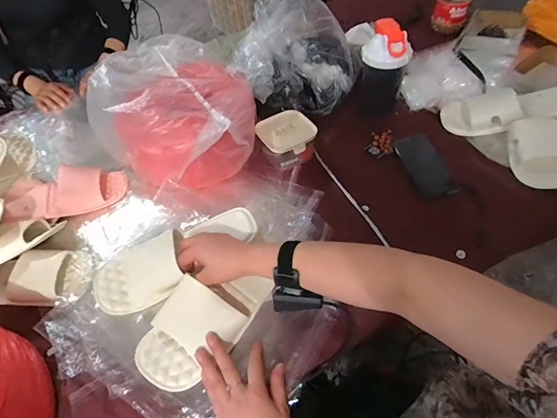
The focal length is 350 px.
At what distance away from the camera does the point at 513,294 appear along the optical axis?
33.1 centimetres

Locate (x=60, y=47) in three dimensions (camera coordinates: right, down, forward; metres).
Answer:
(-0.733, -0.545, 1.178)

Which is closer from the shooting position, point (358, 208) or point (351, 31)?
point (358, 208)

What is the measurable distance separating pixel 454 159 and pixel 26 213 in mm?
867

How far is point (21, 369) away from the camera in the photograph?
0.47 metres

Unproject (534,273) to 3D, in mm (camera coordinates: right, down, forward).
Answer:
(981, 249, 1341)

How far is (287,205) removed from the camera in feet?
2.17

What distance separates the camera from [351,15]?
1.68 metres

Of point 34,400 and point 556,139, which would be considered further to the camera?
point 556,139

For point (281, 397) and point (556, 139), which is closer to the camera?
point (281, 397)

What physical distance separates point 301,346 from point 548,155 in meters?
0.62

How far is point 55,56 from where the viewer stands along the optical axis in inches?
46.54

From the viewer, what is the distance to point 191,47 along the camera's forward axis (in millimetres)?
781

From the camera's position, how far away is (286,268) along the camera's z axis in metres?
0.46

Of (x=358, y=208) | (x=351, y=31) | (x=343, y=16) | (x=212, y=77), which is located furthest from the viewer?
(x=343, y=16)

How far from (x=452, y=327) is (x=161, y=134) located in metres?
0.54

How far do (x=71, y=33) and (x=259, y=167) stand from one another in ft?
3.02

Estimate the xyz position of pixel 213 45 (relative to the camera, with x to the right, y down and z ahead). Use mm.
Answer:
(-214, -539, 1157)

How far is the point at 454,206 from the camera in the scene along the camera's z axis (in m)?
0.68

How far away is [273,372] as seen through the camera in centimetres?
48.6

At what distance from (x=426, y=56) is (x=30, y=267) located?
1067mm

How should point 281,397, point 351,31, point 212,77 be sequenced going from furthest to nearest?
point 351,31, point 212,77, point 281,397

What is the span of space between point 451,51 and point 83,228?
1.07 m
